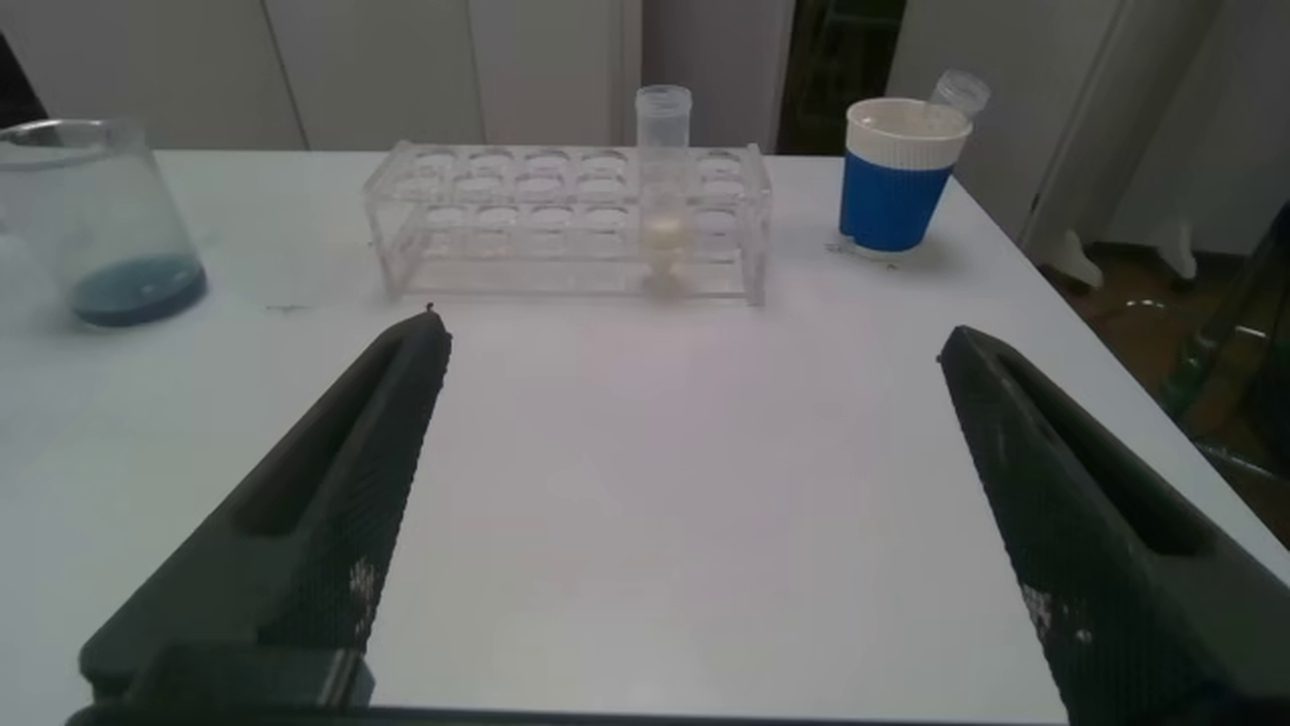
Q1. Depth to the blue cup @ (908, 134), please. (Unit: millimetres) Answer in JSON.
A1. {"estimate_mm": 435}

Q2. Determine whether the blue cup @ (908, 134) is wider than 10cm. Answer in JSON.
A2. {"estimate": false}

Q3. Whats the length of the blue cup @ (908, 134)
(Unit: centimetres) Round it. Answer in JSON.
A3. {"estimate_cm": 10}

